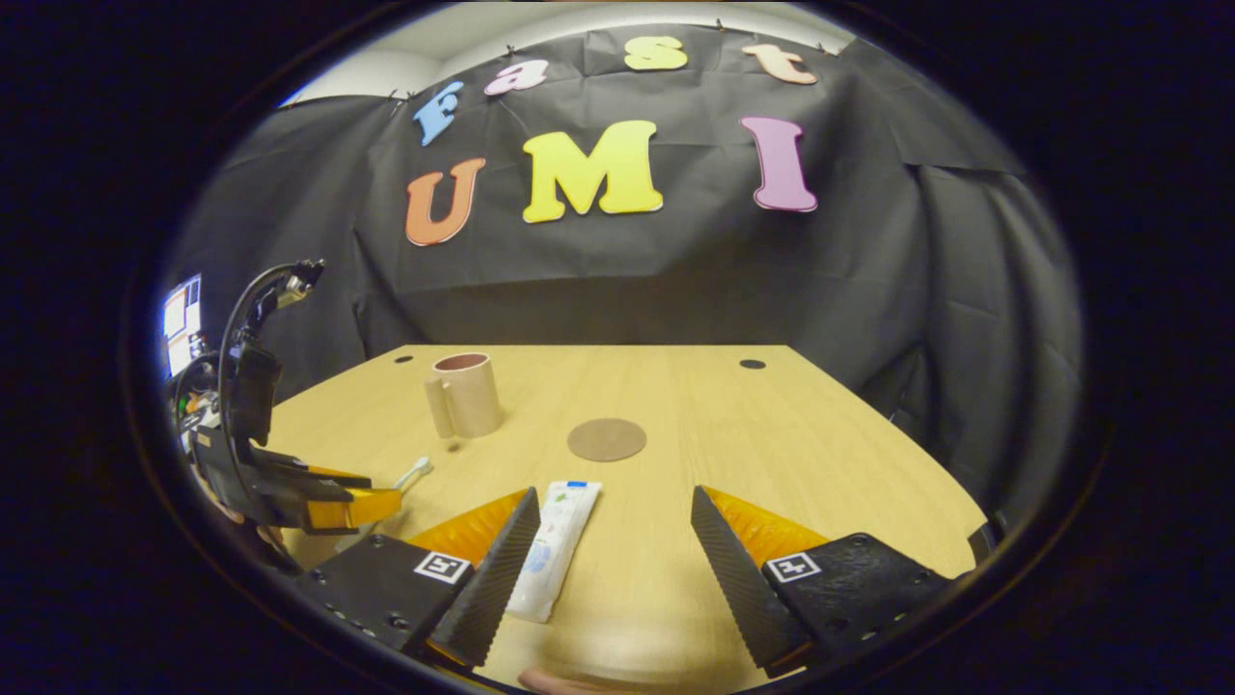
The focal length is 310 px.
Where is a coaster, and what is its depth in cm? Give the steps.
Position in the image: (606, 440)
Edges: (567, 439), (645, 439)
Apparent size = 645 - 567 = 78 px
True size ≈ 8.8 cm
Distance from the camera = focal length × true size / apparent size = 310 × 8.8 / 78 = 35.0 cm
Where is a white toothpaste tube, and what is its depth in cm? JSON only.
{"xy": [572, 495], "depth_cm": 22.2}
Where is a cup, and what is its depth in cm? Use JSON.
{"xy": [460, 387], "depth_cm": 31.9}
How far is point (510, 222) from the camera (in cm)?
69.0
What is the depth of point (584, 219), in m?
0.666
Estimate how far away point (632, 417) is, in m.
0.385
